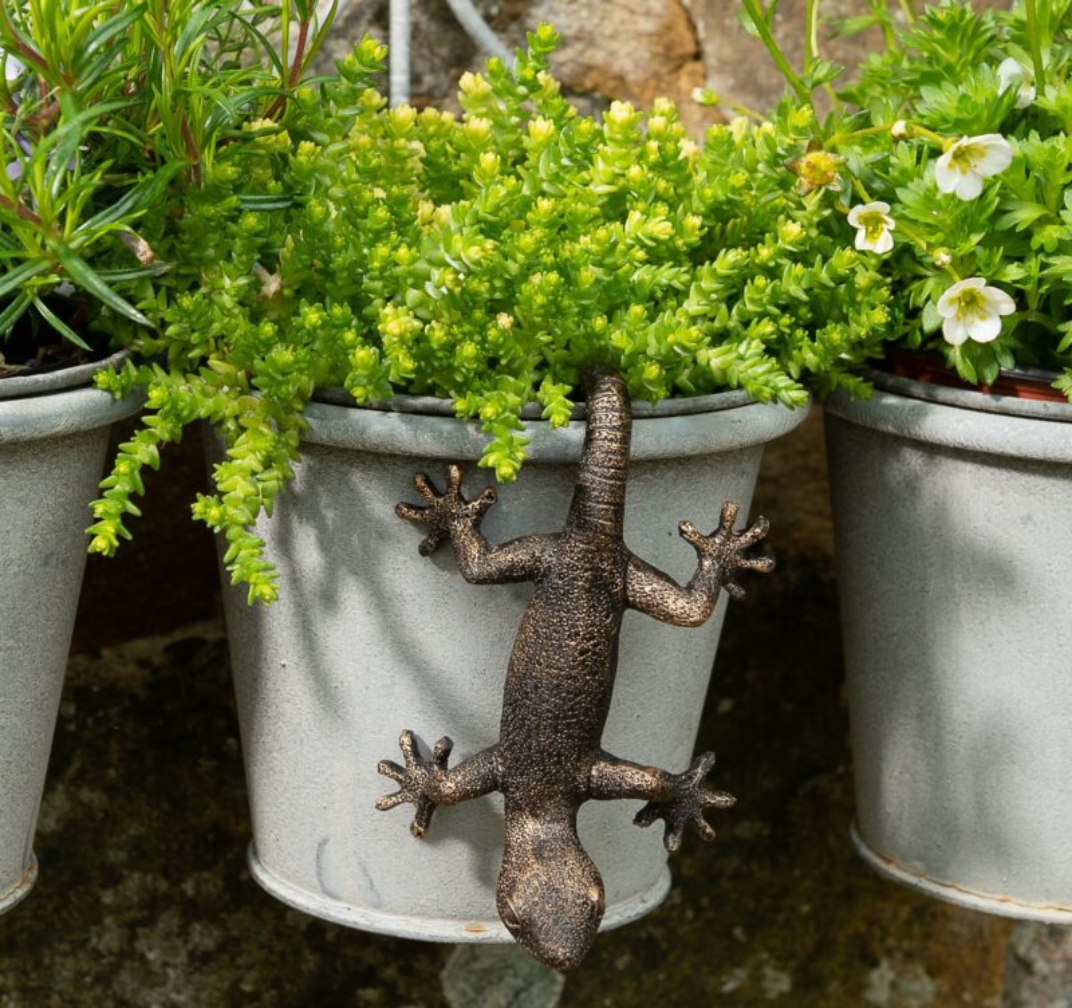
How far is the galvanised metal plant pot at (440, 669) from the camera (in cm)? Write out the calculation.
Opposite edges: (223, 606), (728, 606)
True span ≈ 14.3 cm
Span in the image = 728 − 223 = 505 px
Focal length ≈ 3170 px
Distance = focal length × true span ÷ span in the image = 3170 × 14.3 ÷ 505 = 89.8 cm
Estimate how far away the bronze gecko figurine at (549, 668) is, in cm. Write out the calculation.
Opposite edges: (591, 378), (587, 951)
True span ≈ 15.8 cm
Span in the image = √((591 − 587)² + (951 − 378)²) = 573 px
Distance = focal length × true span ÷ span in the image = 3170 × 15.8 ÷ 573 = 87.4 cm
